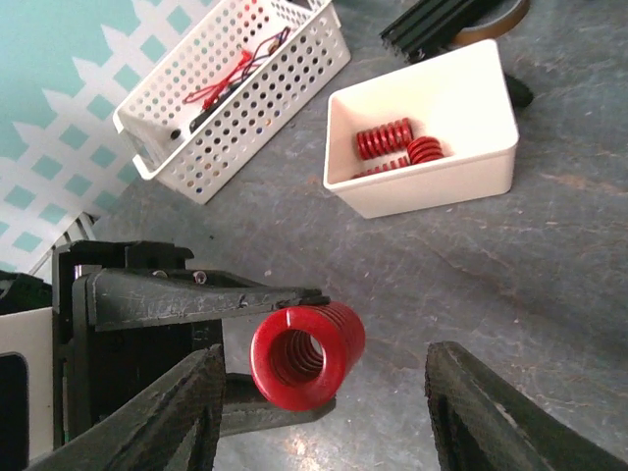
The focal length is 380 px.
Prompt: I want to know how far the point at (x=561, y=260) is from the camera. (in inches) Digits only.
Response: 10.6

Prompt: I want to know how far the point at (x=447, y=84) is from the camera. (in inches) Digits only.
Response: 12.7

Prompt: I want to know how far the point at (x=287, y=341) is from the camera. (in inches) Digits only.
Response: 4.7

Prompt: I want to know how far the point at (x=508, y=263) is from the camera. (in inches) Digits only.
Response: 11.3

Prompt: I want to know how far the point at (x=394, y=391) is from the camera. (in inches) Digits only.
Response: 11.2

